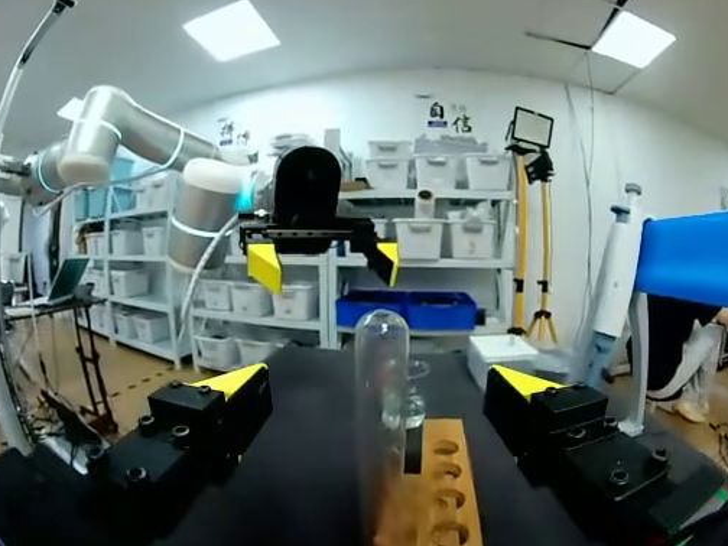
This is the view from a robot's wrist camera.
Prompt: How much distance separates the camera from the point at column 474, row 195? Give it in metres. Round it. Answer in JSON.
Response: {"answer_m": 1.70}

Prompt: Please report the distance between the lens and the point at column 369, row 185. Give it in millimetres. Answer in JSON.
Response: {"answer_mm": 1920}

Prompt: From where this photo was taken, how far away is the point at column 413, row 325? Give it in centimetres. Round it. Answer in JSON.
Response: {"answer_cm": 177}

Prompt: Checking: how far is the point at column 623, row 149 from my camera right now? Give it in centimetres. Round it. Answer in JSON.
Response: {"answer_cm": 189}

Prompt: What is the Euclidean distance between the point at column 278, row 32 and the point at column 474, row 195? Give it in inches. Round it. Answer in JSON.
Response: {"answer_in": 74}

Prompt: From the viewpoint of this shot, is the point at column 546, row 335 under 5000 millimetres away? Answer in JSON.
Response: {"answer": true}

